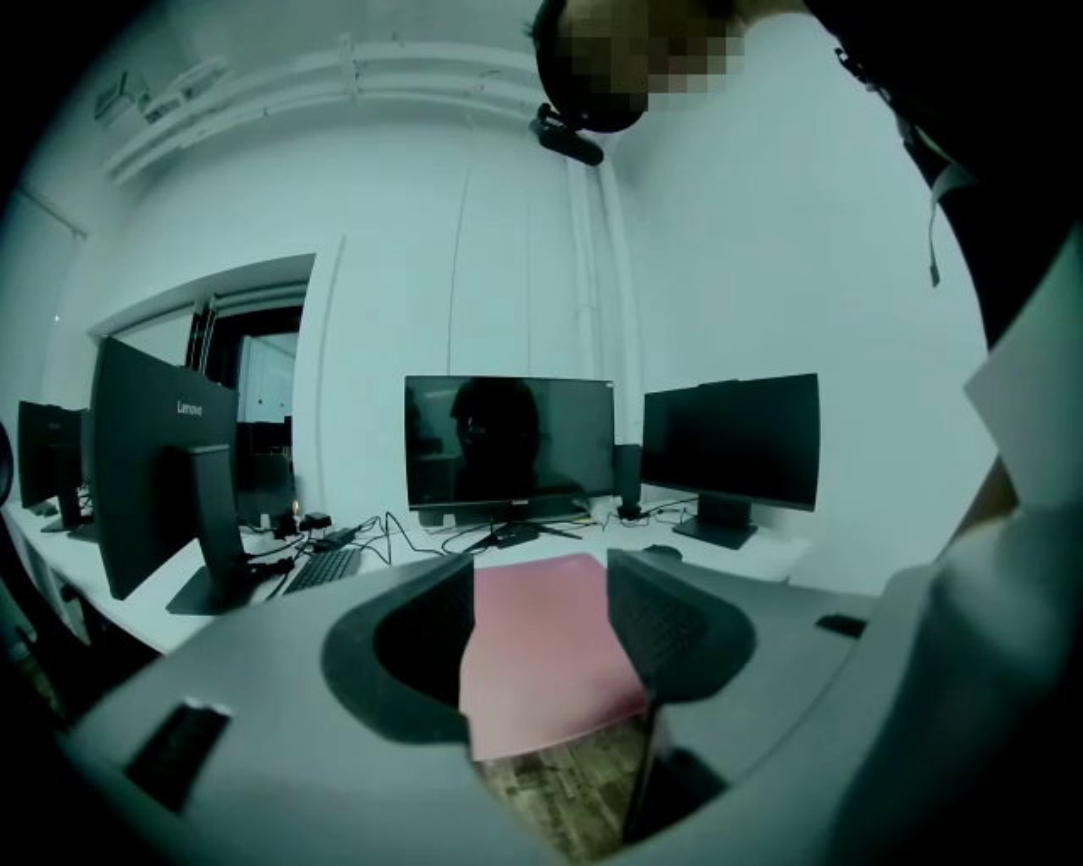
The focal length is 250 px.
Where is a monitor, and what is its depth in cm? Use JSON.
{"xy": [486, 440], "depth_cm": 69.5}
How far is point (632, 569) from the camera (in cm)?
7.6
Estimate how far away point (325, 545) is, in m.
0.521
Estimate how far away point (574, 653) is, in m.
0.297
